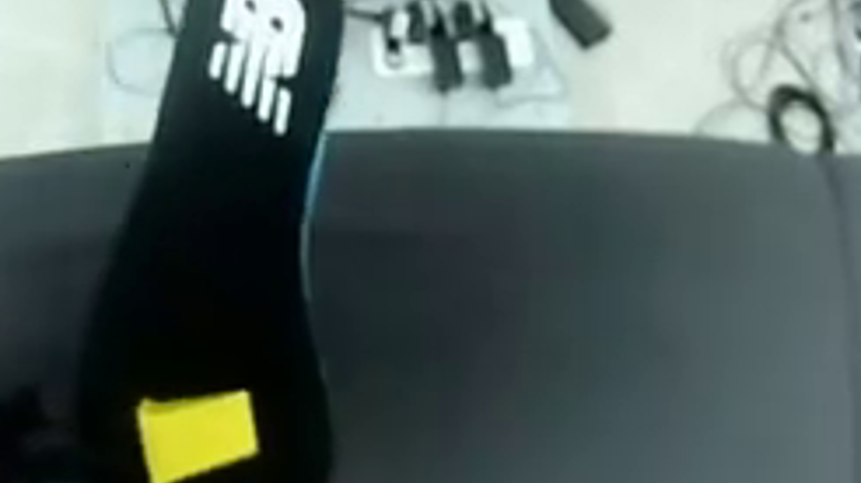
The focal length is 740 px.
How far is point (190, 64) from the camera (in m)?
0.239
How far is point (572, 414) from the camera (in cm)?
50.3
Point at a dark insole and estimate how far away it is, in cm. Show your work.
Position in the image: (201, 299)
Endpoints: (98, 290), (305, 295)
Apparent size = √((305 - 98)² + (295 - 290)²) = 207 px
Real size ≈ 6.9 cm
Distance = focal length × real size / apparent size = 740 × 6.9 / 207 = 24.7 cm
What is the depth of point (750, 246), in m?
0.529
